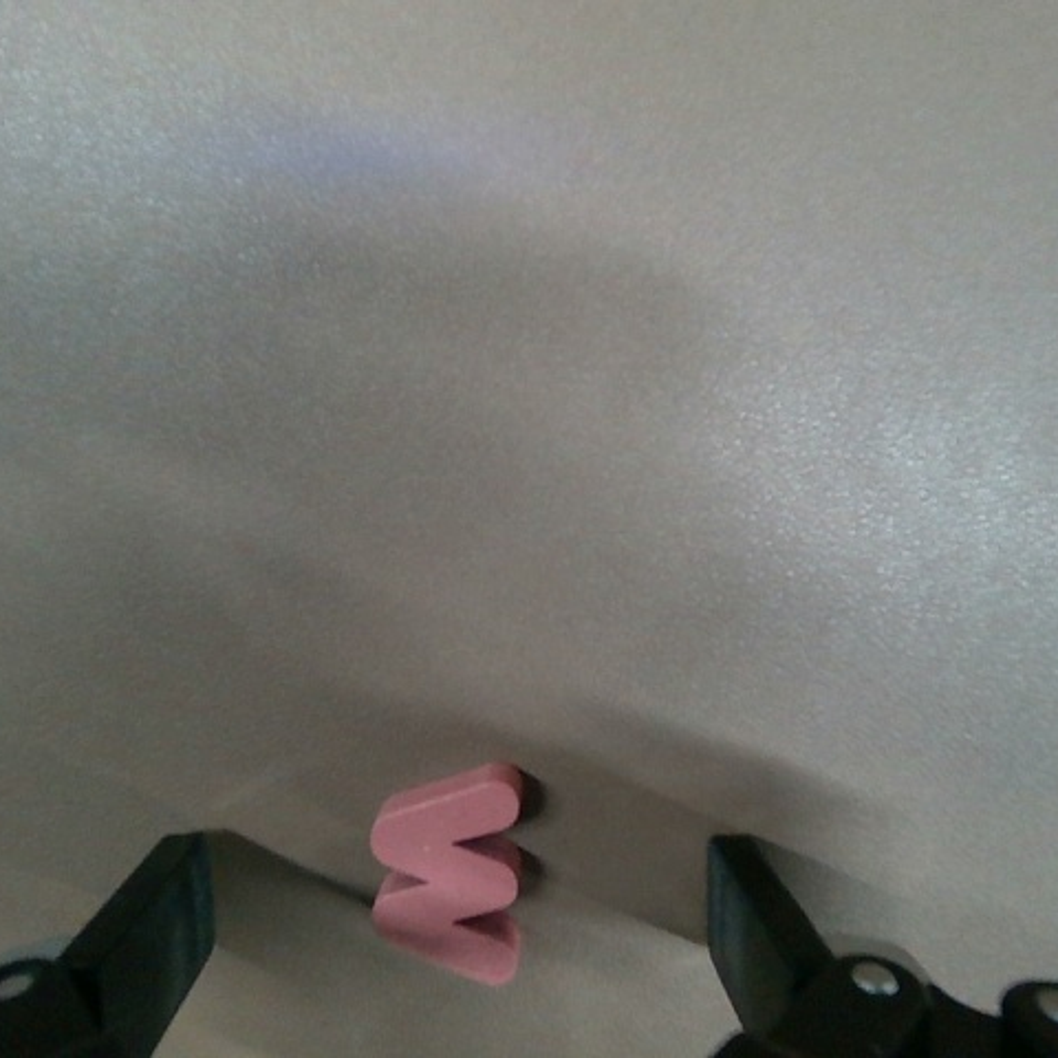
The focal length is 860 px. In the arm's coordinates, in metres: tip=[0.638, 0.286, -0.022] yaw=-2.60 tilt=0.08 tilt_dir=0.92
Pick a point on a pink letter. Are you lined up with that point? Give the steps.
Pink letter: at (450, 867)
Going straight down, the gripper lands at: (462, 843)
Error right in the image ~ 0.002 m
Error up in the image ~ 0.011 m (as if seen from straight overhead; perspective puts the point's pixel below the landing spot)
Image right, in the arm's axes = (cos(yaw), sin(yaw)) = (cos(-2.60), sin(-2.60)) = (-0.857, -0.516)
Image up, in the arm's axes = (-sin(yaw), cos(yaw)) = (0.516, -0.857)
Move = error right * image right + error up * image up = 0.002 * (-0.857, -0.516) + 0.011 * (0.516, -0.857) = (0.004, -0.010) m
Target = tip + move = (0.638, 0.286) + (0.004, -0.010) = (0.642, 0.276) m
Length of the move = sqrt(0.004**2 + (-0.010)**2) = 0.011 m
Lined up (within 0.02 m)? 0.011 < 0.02, so yes
